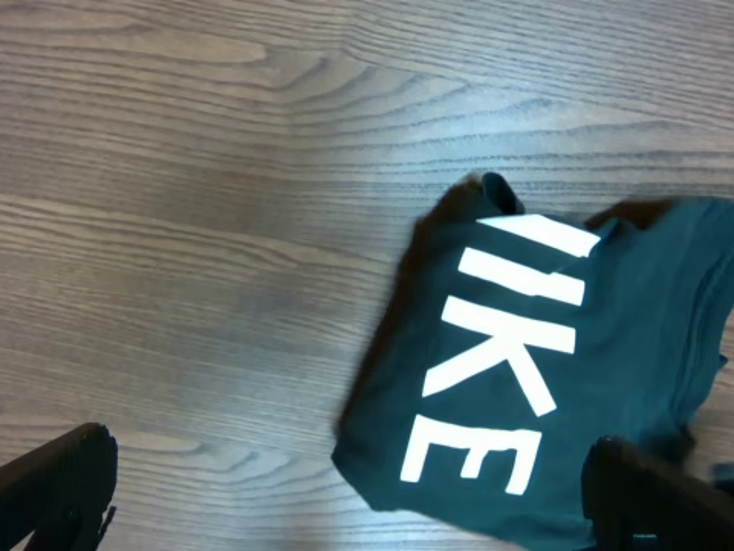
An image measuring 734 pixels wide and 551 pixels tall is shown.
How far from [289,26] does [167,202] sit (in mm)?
140

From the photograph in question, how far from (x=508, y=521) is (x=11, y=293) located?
1.273 feet

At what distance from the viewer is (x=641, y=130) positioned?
330 mm

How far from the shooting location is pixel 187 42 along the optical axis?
1.025ft

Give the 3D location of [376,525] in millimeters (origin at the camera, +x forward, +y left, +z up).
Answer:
(387, -8, -196)

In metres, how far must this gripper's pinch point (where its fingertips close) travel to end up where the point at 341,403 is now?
0.277

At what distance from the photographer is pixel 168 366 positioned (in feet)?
1.170

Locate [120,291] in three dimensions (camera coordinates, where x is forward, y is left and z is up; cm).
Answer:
(34.5, 17.4, -1.1)

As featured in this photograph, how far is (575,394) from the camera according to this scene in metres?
0.320

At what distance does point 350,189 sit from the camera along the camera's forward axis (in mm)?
334

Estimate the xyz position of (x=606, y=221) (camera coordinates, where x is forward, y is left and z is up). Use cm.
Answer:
(33.8, -16.1, 3.7)

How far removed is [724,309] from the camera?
0.342 m

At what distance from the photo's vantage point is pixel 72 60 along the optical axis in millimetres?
313

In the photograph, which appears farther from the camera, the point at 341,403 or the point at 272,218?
the point at 341,403

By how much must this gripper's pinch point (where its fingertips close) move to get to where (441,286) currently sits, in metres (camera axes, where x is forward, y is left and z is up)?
(0.203, -0.047, 0.027)

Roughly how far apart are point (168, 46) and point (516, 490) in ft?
1.196

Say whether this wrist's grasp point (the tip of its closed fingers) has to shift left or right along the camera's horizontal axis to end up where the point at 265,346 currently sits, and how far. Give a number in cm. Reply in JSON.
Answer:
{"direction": "left", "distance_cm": 7.0}

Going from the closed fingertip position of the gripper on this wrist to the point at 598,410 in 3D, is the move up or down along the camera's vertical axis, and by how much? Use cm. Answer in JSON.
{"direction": "down", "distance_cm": 5.6}

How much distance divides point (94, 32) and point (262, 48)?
108mm

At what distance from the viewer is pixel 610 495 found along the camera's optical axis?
8.7 centimetres

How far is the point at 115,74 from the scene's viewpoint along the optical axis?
0.315 meters

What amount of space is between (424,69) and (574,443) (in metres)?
0.263

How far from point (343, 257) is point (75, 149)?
19.3 cm

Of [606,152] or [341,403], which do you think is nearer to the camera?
[606,152]
